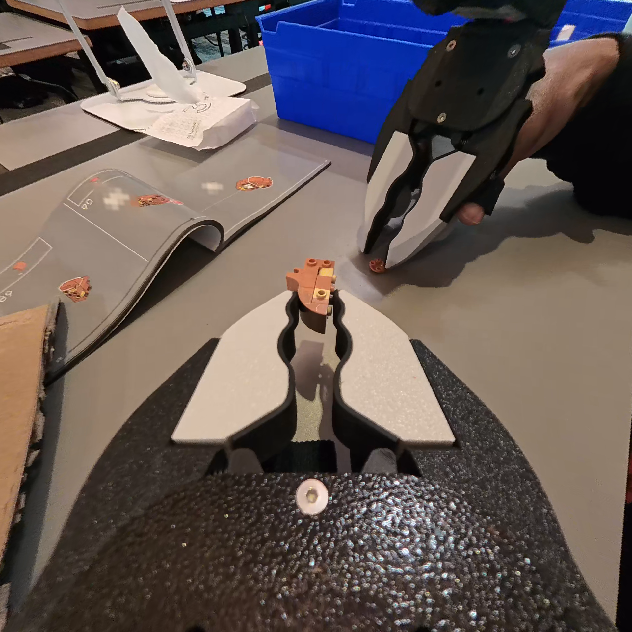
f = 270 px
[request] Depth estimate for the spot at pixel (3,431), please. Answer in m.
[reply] 0.150 m
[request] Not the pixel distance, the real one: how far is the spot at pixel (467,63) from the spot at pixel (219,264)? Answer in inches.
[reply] 8.8 in
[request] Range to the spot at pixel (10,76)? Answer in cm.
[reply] 106.5 cm
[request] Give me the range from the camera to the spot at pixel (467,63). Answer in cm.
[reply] 16.6 cm
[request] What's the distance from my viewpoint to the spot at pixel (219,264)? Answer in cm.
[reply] 23.5 cm
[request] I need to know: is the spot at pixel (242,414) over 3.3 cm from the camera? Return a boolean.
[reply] true
